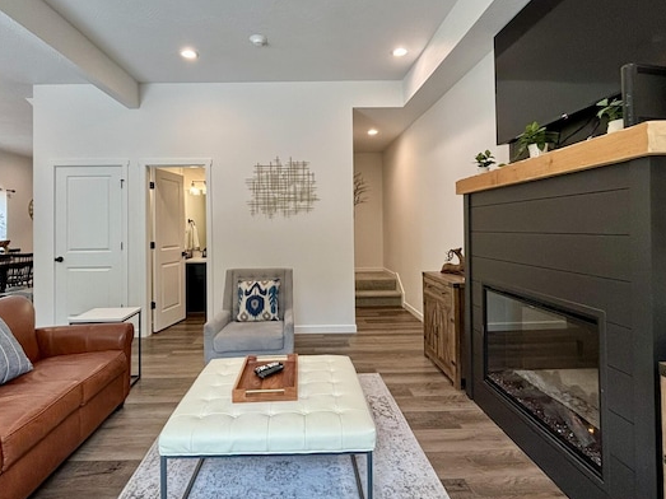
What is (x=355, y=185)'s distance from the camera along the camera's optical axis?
25.3ft

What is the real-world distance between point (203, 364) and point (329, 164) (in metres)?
2.66

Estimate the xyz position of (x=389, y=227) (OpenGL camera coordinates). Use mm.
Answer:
(1005, 408, -7262)

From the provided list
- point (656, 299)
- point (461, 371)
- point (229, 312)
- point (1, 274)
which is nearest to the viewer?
point (656, 299)

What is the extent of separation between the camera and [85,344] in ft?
8.46

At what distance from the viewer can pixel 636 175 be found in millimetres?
1434

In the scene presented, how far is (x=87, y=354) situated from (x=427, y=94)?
4.10 m

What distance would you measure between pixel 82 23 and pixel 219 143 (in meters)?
1.73

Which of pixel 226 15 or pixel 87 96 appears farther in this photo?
pixel 87 96

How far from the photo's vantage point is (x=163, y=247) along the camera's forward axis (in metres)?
4.97

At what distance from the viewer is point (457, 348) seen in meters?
3.02

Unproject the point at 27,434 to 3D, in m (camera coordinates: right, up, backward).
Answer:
(-1.29, -0.78, -1.58)

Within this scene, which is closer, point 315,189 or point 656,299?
point 656,299

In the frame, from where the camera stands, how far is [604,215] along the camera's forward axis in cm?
161

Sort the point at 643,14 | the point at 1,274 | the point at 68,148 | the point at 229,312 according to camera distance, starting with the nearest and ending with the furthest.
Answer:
the point at 643,14, the point at 229,312, the point at 68,148, the point at 1,274

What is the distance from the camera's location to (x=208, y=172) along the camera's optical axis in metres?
4.67

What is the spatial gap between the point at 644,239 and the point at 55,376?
9.17 ft

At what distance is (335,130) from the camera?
4.75 meters

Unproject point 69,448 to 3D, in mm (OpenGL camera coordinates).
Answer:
(-1353, -1020, -1935)

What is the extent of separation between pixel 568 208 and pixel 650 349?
2.25 feet

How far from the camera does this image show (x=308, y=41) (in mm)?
3706

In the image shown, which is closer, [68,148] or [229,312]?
[229,312]

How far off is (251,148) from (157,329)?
251 cm
